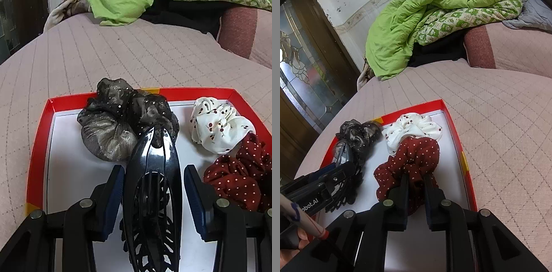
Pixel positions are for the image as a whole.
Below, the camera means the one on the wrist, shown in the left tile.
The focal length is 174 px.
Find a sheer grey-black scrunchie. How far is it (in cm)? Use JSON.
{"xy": [122, 120], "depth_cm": 15.0}
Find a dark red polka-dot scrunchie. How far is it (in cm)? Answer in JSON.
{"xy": [235, 176], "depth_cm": 13.7}
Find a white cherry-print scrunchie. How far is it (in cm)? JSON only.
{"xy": [218, 125], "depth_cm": 16.5}
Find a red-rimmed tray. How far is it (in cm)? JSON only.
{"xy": [37, 151], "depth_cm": 13.8}
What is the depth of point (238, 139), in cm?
15.6
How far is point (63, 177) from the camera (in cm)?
14.5
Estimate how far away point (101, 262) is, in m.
0.10
